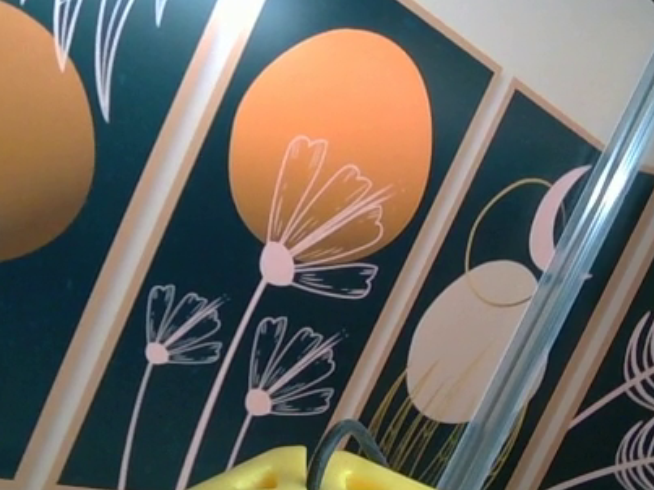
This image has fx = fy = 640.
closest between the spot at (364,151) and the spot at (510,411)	spot at (364,151)
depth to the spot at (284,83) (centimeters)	64.9
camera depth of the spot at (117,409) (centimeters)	66.0
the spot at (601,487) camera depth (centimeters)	82.7
